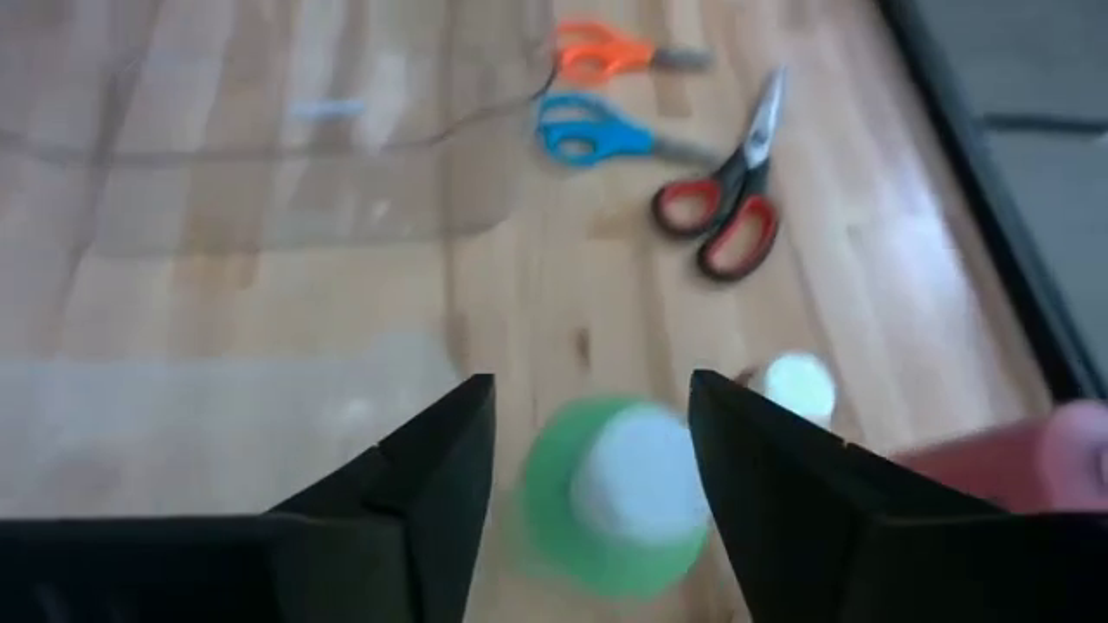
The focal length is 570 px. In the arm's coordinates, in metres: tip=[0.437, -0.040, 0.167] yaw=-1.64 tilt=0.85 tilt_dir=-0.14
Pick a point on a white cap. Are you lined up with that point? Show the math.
White cap: pixel (618, 494)
Going straight down, the gripper lands at: (584, 448)
Offset right in the picture ≈ 0.008 m
Offset up in the picture ≈ -0.010 m
Picture right, in the arm's axes = (cos(yaw), sin(yaw)) = (cos(-1.64), sin(-1.64)) = (-0.069, -0.998)
Picture up, in the arm's axes = (-sin(yaw), cos(yaw)) = (0.998, -0.069)
Move = offset right × picture right + offset up × picture up = 0.008 × (-0.069, -0.998) + (-0.010) × (0.998, -0.069) = (-0.011, -0.007) m
Target = tip + move = (0.437, -0.040) + (-0.011, -0.007) = (0.426, -0.047) m
Length of the move = √((-0.011)² + (-0.007)²) = 0.013 m
Lined up (within 0.02 m)? 0.013 < 0.02, so yes
